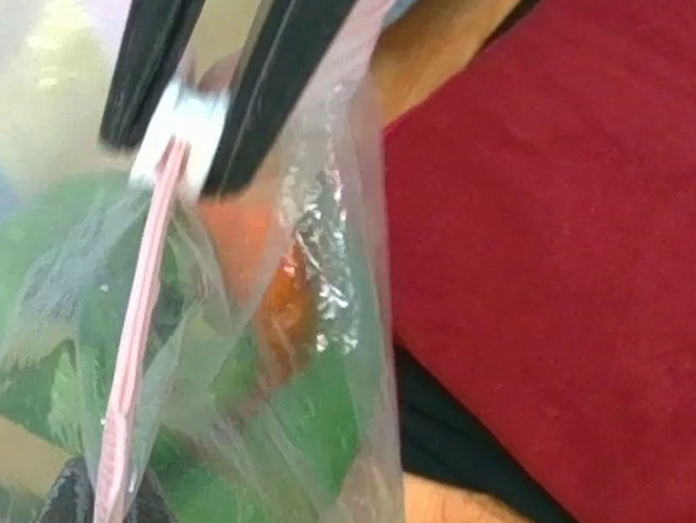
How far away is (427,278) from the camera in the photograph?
45.8 centimetres

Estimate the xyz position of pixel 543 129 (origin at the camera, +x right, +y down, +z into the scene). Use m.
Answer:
(0.079, -0.055, 0.491)

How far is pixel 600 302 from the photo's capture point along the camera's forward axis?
44.6cm

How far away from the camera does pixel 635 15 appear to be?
52.7 centimetres

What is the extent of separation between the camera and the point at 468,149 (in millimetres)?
488

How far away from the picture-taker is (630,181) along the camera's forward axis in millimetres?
477

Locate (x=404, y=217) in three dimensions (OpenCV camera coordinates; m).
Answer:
(0.021, -0.018, 0.475)

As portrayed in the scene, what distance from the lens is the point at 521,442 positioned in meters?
0.424

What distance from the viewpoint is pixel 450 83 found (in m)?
0.517

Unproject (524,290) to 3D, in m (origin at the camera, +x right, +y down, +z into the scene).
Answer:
(0.067, 0.013, 0.451)

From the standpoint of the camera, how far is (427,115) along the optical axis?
1.653 ft

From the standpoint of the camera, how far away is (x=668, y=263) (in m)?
0.453
